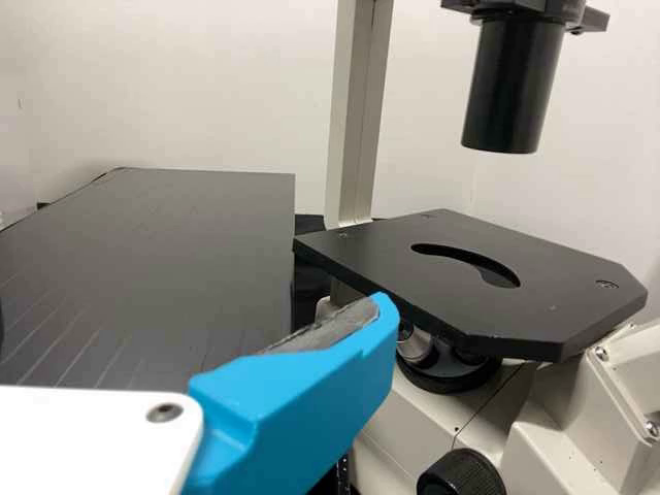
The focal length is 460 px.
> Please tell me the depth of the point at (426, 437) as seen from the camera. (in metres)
0.287 m
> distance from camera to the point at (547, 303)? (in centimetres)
25.0 cm
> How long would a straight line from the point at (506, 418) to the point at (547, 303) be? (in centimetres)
8.0 cm
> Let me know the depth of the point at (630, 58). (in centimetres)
72.0 cm
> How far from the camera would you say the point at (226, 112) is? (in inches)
41.1 in
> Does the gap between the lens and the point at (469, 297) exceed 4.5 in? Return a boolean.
true
